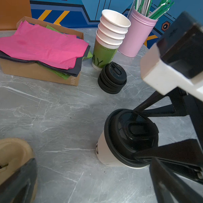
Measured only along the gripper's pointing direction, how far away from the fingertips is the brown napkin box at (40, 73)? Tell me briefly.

251 millimetres.

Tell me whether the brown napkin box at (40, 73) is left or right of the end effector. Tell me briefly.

Confirmed: left.

